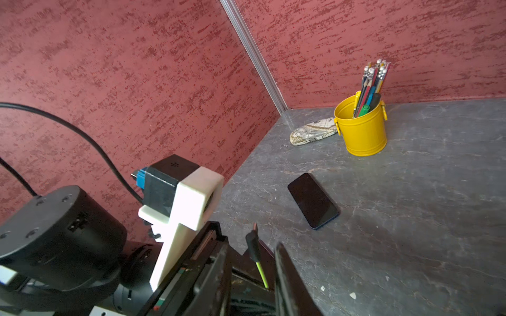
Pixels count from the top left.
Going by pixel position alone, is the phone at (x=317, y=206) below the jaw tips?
No.
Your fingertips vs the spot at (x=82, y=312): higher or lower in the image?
Higher.
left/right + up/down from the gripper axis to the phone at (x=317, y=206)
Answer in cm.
Right: 15.6cm / down: 20.2cm.
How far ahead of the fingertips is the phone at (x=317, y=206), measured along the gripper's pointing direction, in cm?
26.3cm.
